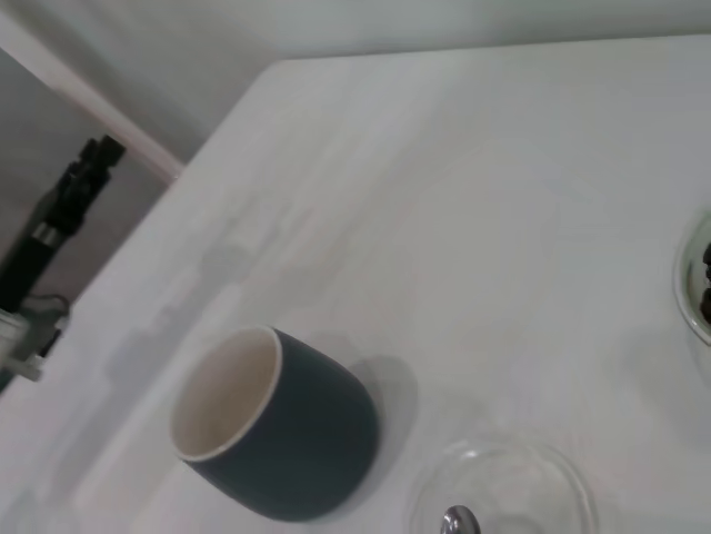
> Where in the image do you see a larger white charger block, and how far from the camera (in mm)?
There isn't a larger white charger block in this view.
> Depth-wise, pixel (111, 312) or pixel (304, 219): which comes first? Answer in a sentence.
Checking pixel (111, 312) against pixel (304, 219), the one with less depth is pixel (304, 219).
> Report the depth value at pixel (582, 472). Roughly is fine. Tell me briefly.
The camera's distance to pixel (582, 472) comes out to 289 mm.
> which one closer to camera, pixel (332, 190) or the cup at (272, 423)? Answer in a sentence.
Pixel (332, 190) and the cup at (272, 423) differ in depth, and the closer of them is the cup at (272, 423).
